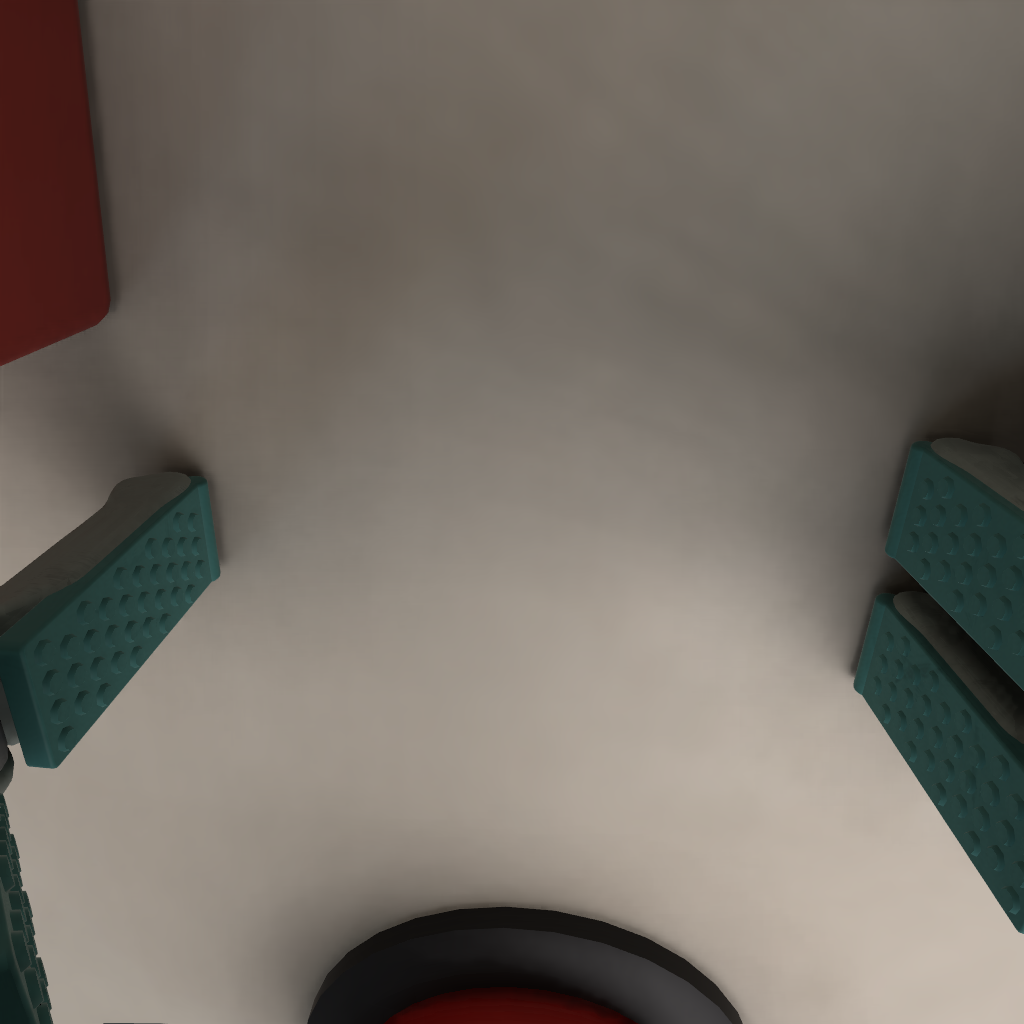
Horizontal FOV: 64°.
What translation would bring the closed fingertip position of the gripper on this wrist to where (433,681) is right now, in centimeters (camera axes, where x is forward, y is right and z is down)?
(1.8, -2.0, 2.3)

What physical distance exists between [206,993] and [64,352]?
15.4cm

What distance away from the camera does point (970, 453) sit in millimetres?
112

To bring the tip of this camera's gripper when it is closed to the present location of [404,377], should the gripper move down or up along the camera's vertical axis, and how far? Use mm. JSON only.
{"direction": "up", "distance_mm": 27}

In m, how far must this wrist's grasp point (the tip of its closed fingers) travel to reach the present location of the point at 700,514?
0.025

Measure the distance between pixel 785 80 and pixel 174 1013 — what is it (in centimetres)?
23.1

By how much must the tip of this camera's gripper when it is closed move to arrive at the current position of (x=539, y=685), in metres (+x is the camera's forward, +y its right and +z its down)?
(0.017, -0.001, 0.024)

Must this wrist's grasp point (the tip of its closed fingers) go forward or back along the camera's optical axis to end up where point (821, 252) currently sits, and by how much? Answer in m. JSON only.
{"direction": "back", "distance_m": 0.019}

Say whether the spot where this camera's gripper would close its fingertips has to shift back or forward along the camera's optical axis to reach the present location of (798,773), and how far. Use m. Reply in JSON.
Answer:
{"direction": "forward", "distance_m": 0.020}

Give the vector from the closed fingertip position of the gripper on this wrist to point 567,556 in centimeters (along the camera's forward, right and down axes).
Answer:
(0.5, 0.3, 0.0)

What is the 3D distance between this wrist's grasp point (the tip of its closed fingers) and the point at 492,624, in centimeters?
1.9

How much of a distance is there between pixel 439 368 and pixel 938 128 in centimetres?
7.2

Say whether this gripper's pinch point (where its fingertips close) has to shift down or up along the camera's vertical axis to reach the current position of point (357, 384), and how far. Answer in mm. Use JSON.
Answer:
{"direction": "up", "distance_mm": 27}

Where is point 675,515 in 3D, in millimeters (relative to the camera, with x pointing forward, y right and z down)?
(130, 26, 1)

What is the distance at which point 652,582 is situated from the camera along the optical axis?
0.136 m

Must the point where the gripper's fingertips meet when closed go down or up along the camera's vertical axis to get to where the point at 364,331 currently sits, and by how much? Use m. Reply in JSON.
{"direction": "up", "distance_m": 0.034}

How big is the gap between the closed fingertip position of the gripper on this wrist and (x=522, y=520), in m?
0.008

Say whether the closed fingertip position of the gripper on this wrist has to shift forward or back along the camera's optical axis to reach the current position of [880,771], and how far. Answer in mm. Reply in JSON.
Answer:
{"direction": "forward", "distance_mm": 18}

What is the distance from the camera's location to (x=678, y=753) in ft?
0.494

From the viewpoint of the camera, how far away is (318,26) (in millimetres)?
105
